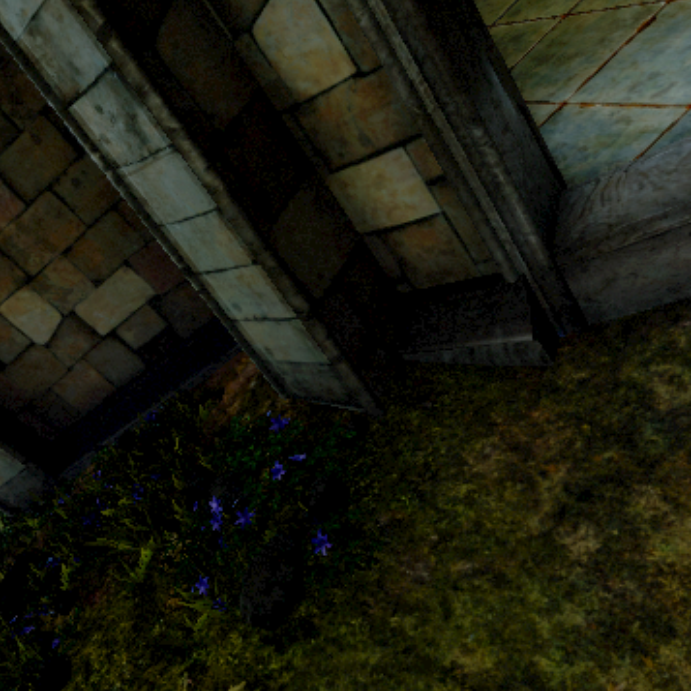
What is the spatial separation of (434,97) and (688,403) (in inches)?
74.9

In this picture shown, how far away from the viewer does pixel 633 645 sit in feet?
8.18

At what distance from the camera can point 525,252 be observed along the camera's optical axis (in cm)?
359

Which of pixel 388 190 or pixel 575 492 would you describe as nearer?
pixel 575 492

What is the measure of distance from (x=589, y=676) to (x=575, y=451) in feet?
3.66

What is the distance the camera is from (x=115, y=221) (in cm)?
515

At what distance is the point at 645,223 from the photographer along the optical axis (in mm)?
3419

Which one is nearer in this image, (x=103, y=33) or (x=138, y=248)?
(x=103, y=33)

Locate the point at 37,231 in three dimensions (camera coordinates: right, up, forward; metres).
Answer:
(-2.67, 0.98, 5.10)

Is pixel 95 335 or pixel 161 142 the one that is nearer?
pixel 161 142

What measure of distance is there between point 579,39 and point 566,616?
4.97 meters

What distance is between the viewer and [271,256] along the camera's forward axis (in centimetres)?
333

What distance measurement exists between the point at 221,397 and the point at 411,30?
10.2 ft

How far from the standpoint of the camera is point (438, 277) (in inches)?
158

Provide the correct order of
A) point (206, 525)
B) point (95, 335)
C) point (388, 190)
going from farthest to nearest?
point (95, 335) → point (206, 525) → point (388, 190)

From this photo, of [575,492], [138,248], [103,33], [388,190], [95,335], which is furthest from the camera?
[95,335]

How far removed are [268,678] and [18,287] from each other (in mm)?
4079

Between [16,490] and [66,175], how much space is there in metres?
3.18

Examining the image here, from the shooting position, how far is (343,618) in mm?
3064

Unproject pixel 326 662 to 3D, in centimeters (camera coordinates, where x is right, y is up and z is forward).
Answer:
(-11, -153, 293)

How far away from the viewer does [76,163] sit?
488 centimetres

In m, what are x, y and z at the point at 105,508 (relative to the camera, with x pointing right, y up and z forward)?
(-1.91, -1.29, 4.64)

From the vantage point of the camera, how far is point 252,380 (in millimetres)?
5051
